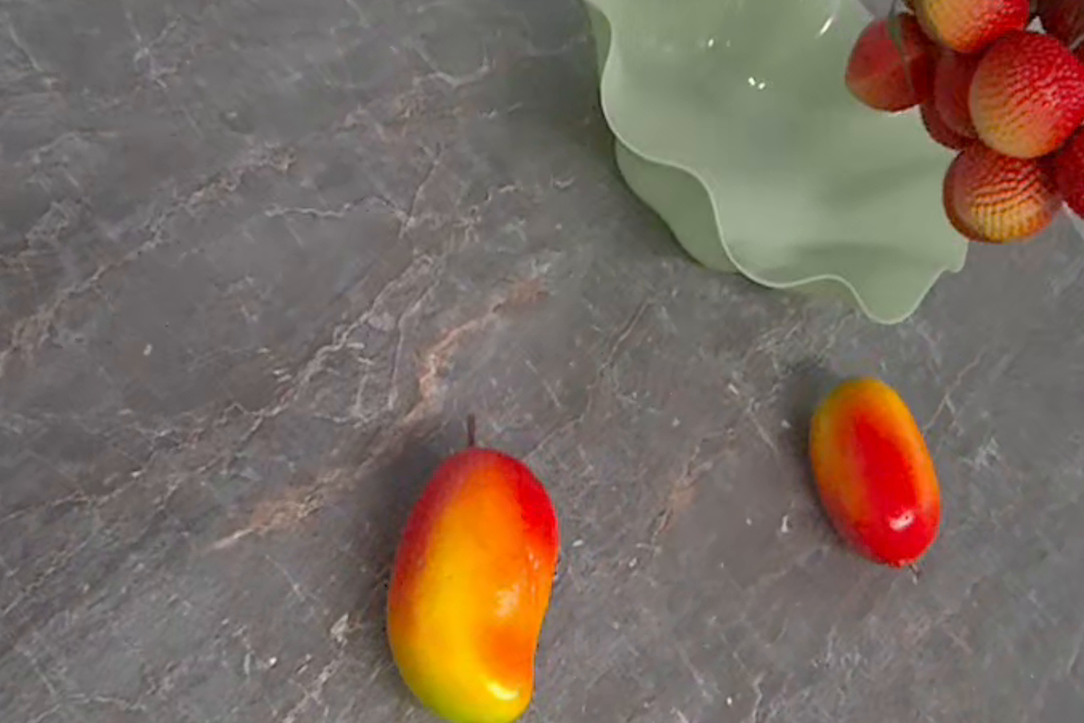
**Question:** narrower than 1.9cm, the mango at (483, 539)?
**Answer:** no

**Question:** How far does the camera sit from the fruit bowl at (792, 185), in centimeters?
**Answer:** I'd estimate 57.0cm.

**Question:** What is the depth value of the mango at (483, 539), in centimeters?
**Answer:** Depth: 32.9cm.

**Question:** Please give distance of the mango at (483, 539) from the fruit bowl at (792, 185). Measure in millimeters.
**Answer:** Close to 307mm.

